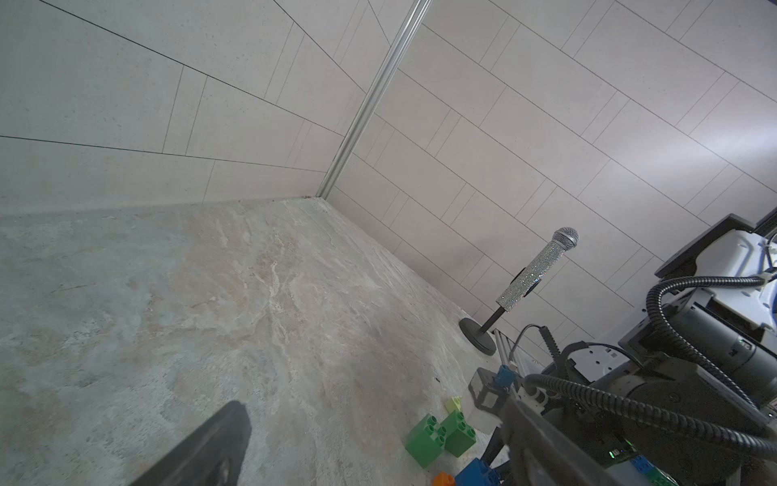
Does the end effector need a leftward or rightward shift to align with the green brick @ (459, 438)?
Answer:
right
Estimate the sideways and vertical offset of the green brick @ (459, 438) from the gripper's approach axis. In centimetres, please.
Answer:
right by 10.3 cm, down by 27.7 cm
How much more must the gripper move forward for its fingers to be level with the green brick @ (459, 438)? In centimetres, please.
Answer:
approximately 14.9 cm
